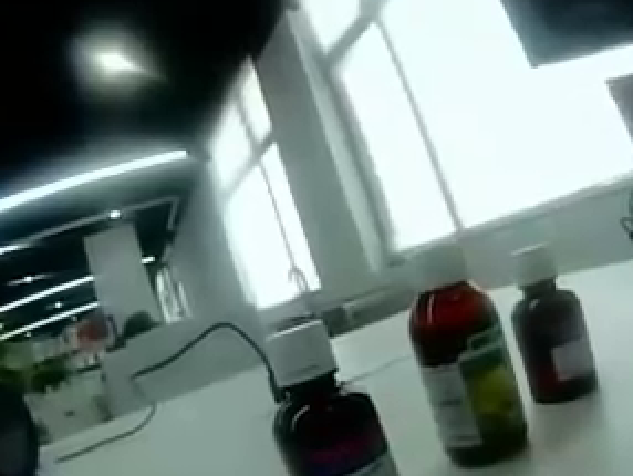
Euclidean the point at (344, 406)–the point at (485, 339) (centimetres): 8.2
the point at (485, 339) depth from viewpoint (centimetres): 21.4
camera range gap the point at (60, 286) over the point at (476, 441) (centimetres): 449.1
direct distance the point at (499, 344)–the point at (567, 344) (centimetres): 7.0
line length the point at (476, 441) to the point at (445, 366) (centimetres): 4.4
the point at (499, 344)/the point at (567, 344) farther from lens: point at (567, 344)
